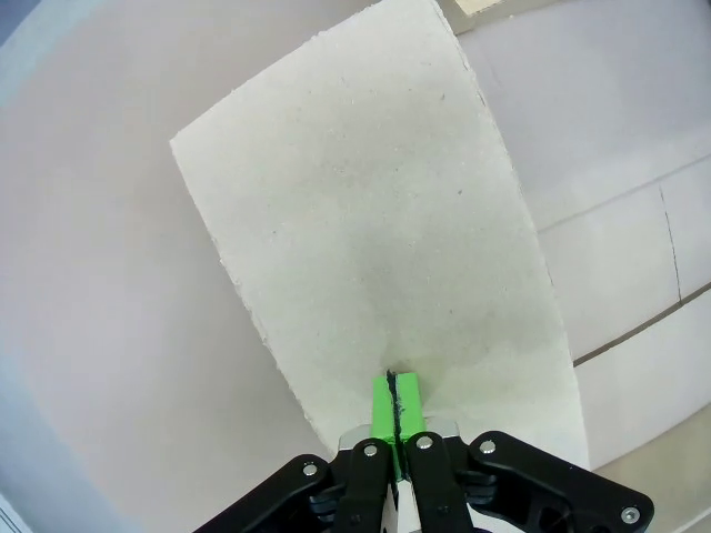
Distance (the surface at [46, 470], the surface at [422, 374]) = 532 mm
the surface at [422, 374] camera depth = 145 mm
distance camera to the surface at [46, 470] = 368 mm
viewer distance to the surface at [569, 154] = 207 mm
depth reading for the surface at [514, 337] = 134 mm
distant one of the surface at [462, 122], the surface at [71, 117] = The surface at [71, 117]
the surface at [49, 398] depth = 319 mm
